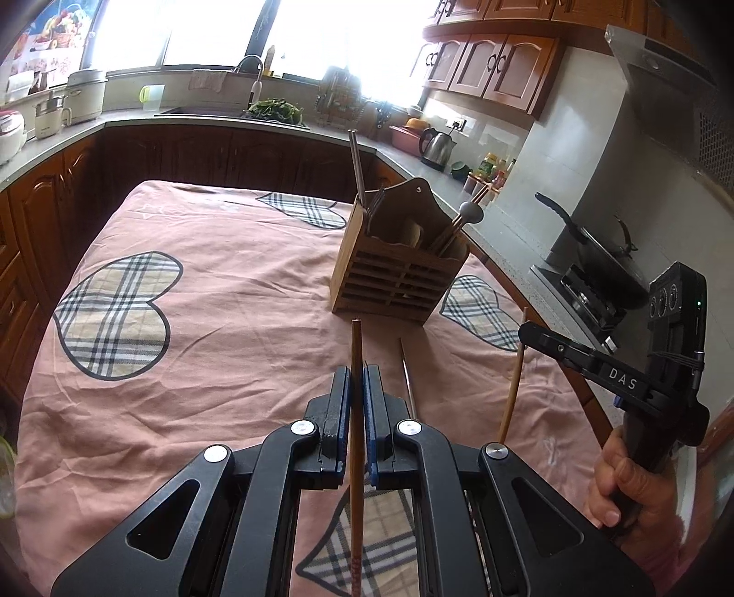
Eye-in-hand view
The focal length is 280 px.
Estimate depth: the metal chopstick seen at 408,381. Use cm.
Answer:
31.3 cm
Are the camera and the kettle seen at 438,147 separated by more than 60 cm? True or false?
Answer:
true
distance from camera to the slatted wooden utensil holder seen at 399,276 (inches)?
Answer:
13.6 in
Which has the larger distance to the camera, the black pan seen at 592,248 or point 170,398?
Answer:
the black pan seen at 592,248
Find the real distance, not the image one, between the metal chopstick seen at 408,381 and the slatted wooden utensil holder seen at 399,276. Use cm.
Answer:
12.8 cm
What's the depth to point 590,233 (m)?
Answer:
0.566 m
